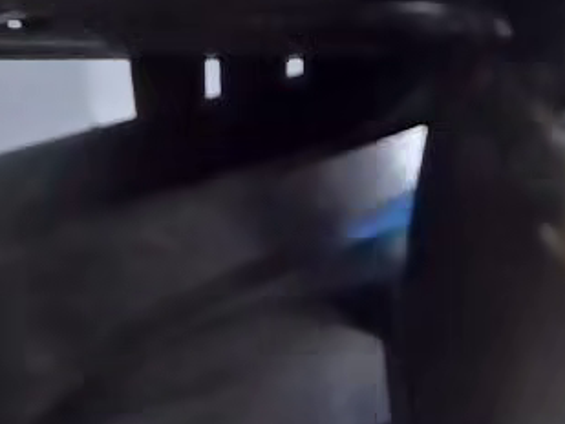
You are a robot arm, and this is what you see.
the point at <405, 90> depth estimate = 72 millimetres
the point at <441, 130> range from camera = 60 millimetres
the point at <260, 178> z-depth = 68 millimetres
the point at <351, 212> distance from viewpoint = 75 millimetres
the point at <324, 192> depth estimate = 73 millimetres
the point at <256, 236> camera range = 72 millimetres
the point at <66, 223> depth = 65 millimetres
